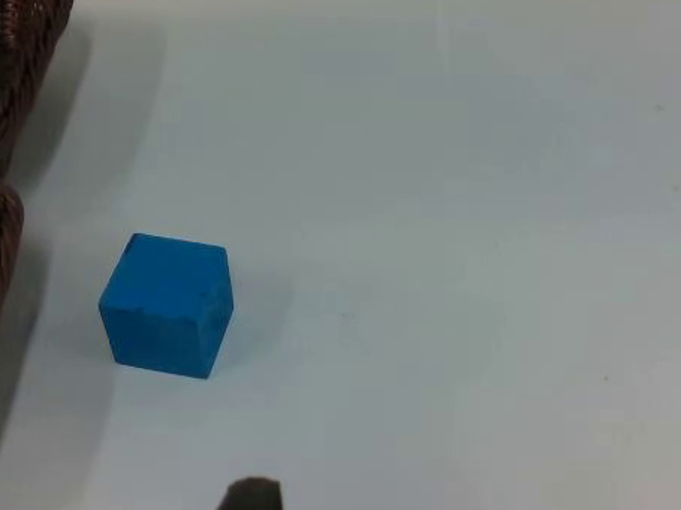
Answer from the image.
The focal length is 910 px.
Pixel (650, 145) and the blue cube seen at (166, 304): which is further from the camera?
Pixel (650, 145)
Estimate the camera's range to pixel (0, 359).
~0.47 metres
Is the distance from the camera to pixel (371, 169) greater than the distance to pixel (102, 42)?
No
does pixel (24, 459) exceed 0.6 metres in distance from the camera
No
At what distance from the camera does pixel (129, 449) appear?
~0.44 metres
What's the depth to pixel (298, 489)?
~0.42 metres
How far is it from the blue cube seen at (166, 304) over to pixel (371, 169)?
~0.19 metres
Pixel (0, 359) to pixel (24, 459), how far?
~0.06 metres
